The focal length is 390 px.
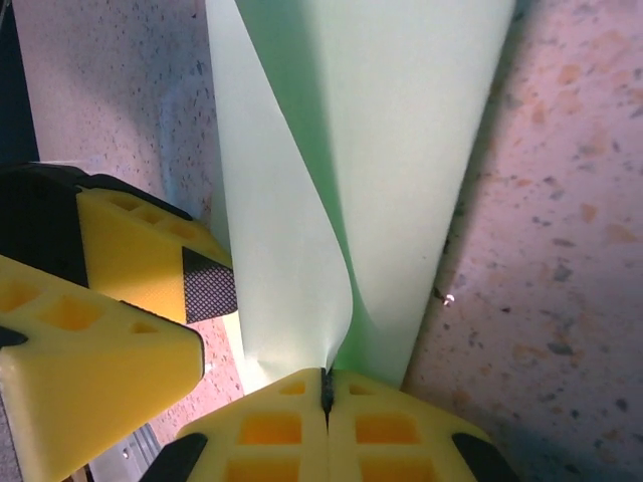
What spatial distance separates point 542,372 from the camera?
6.1cm

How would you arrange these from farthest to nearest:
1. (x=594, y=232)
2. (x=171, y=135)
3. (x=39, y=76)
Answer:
(x=39, y=76)
(x=171, y=135)
(x=594, y=232)

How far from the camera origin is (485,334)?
68 millimetres

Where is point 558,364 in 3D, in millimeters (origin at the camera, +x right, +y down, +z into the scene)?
(36, 18, 59)

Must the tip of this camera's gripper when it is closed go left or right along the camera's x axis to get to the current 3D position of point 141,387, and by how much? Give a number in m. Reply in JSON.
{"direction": "left", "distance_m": 0.042}

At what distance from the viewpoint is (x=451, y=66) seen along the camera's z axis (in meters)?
0.061

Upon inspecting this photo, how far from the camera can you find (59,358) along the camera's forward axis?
7.3 cm

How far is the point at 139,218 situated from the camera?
0.440 ft

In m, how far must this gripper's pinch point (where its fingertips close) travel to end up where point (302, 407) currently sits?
0.024

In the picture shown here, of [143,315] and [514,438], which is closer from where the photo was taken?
[514,438]

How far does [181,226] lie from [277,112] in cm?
7.1

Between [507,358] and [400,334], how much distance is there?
2.1 centimetres

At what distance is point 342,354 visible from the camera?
3.58 inches

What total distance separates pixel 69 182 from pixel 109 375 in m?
0.081

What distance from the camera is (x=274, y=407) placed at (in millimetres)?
71

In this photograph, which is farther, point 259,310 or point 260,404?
point 259,310

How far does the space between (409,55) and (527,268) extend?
39mm

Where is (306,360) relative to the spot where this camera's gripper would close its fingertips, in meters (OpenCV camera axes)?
(-0.005, -0.005, 0.007)

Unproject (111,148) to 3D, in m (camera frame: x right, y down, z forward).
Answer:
(-0.129, -0.059, 0.238)

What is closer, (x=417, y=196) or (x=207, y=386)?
(x=417, y=196)

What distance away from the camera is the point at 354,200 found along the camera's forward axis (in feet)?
0.257

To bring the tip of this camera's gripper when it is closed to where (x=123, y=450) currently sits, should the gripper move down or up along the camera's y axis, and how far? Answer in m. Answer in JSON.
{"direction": "down", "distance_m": 0.176}

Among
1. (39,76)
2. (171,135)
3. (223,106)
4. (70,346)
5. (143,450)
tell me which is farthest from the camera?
(39,76)

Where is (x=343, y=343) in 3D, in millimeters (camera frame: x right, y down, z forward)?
(5, 23, 90)

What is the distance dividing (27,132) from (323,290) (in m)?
0.691

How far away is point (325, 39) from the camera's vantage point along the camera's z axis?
0.251 ft

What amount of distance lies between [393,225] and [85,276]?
4.56 inches
